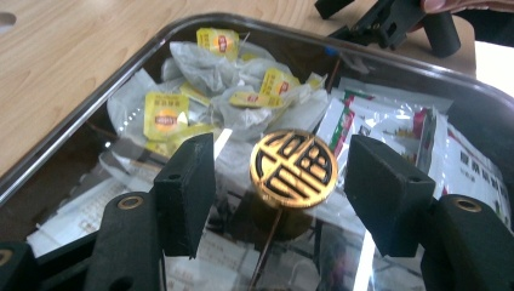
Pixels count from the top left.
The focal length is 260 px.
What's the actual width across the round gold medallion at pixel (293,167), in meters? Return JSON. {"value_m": 0.032}
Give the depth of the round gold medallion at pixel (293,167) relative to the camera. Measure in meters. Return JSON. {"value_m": 0.098}
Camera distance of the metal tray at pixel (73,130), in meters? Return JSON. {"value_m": 0.146}
